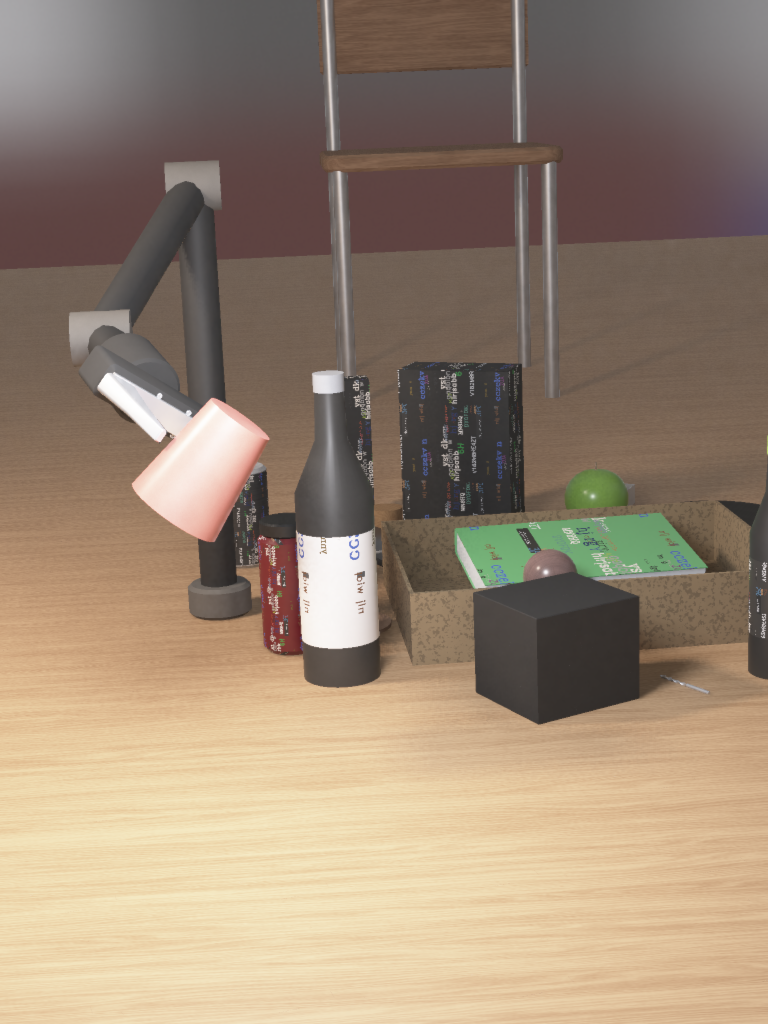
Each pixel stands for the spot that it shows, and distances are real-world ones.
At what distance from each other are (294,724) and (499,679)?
0.634 feet

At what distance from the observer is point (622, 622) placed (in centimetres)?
150.8

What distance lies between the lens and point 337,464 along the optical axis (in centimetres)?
155.9

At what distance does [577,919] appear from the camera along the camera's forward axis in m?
1.129

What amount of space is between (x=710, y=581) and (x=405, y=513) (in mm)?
559

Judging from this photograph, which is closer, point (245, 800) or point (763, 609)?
point (245, 800)

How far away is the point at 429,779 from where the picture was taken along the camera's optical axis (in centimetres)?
137.2

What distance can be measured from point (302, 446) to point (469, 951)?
1712mm

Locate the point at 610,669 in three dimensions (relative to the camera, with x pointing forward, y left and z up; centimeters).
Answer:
(151.1, -20.7, -14.4)

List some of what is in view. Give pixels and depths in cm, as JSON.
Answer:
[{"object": "bottle", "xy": [336, 550], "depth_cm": 156.5}]

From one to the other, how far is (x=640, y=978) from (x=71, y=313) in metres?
0.879

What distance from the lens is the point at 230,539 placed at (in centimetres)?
182.3

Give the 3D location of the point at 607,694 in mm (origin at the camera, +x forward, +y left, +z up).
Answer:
(1515, -205, -167)

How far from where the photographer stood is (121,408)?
1.404m

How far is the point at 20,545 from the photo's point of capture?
7.156 ft

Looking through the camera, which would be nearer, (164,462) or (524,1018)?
(524,1018)

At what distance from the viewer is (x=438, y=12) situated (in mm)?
3296

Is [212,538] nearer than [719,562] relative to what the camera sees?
Yes
